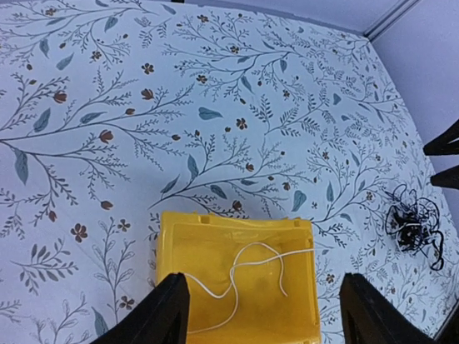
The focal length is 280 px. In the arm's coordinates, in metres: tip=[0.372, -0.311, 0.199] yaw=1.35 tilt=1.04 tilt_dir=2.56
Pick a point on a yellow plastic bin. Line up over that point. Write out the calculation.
Yellow plastic bin: pixel (201, 246)
Going straight down, the gripper lands at: (160, 280)
Error right in the picture: about 0.039 m
Error up in the picture: about 0.041 m
Picture right, in the arm's axes = (cos(yaw), sin(yaw)) = (cos(1.35), sin(1.35)) = (0.219, 0.976)
Picture up, in the arm's axes = (-sin(yaw), cos(yaw)) = (-0.976, 0.219)
Move = error right * picture right + error up * picture up = 0.039 * (0.219, 0.976) + 0.041 * (-0.976, 0.219) = (-0.031, 0.047) m
Goal = tip + move = (0.372, -0.311) + (-0.031, 0.047) = (0.341, -0.264) m
Distance to move = sqrt((-0.031)^2 + 0.047^2) = 0.056 m
Already lined up (within 0.02 m)? 0.056 >= 0.02, so no
